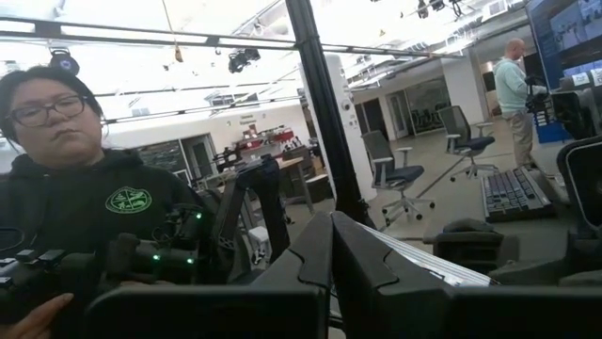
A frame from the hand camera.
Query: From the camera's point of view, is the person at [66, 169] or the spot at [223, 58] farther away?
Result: the spot at [223, 58]
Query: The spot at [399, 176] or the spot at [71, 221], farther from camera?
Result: the spot at [399, 176]
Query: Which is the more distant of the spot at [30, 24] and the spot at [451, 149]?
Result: the spot at [451, 149]
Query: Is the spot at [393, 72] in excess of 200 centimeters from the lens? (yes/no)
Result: yes
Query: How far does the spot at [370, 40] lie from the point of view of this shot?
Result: ~487 centimeters
